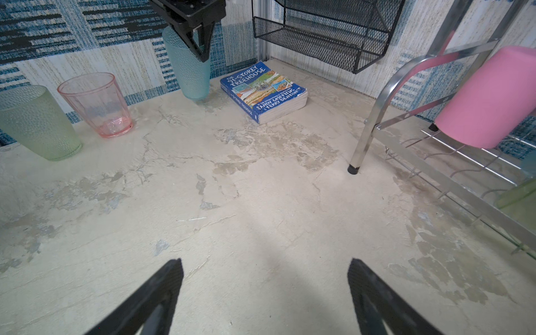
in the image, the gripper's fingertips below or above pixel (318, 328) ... Above.
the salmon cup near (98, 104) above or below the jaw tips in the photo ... Above.
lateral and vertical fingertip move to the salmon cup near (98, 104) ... 28.1 cm to the left / 3.0 cm up.
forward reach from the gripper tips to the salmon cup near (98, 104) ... 27.4 cm.
